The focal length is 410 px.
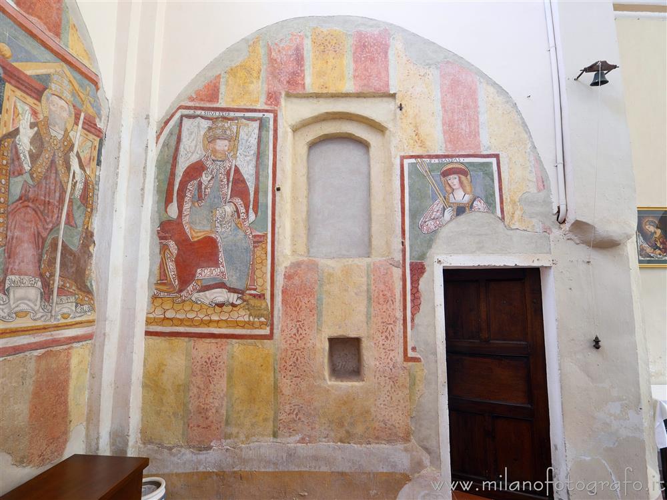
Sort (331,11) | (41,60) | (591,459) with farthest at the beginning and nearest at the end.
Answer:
(331,11) → (591,459) → (41,60)

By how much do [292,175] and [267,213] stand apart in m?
0.52

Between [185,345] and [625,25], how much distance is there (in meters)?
6.60

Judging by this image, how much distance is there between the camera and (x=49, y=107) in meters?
2.84

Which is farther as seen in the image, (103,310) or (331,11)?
(331,11)

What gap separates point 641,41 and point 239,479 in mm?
6954

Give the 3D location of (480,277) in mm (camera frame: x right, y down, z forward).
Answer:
(1440, 271, 3986)

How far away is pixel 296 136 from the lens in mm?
4152

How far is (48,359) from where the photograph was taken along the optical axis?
2826mm

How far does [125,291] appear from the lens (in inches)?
144

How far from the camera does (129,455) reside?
3.52m

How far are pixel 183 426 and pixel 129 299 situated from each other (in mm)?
1229

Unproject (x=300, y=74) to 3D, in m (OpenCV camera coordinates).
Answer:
(-0.32, -1.73, 4.01)

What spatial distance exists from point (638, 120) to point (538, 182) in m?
2.61

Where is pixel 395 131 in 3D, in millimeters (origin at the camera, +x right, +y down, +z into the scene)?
(597, -1146, 3943)

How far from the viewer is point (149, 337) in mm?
3725

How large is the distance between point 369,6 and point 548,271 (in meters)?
3.10

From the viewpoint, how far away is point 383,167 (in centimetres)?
403

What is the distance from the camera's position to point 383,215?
13.0 ft

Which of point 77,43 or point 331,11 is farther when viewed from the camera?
point 331,11

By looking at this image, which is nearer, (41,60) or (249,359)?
(41,60)

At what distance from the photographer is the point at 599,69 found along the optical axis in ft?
11.6

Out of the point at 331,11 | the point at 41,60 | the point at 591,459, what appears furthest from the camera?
the point at 331,11
